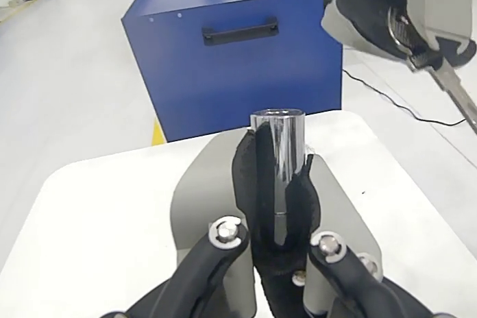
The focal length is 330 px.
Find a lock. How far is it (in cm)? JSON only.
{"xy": [276, 153], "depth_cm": 11.5}
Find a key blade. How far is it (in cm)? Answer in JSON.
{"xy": [466, 105], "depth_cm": 11.3}
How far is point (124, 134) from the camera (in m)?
1.797
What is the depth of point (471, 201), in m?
1.248
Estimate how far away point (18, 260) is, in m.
0.442
